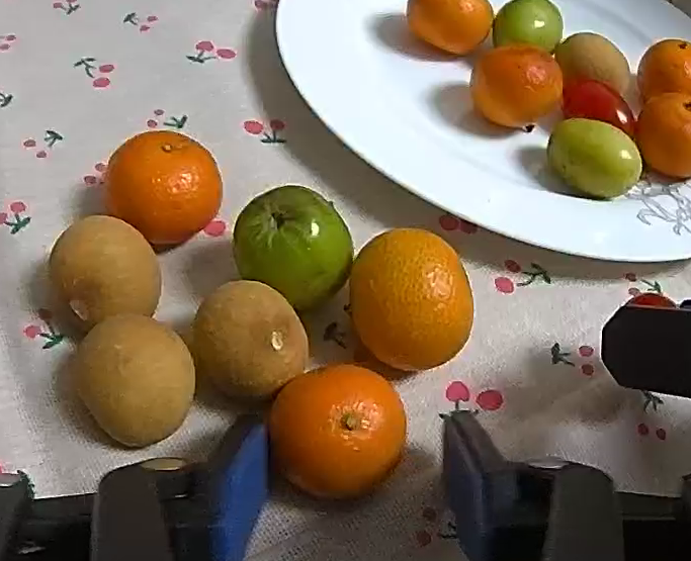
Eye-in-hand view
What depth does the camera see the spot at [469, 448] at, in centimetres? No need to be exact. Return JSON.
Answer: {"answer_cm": 12}
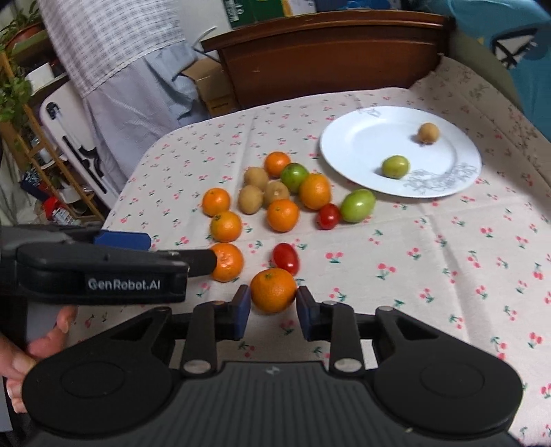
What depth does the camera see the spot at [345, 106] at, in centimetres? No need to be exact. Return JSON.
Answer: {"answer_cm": 39}
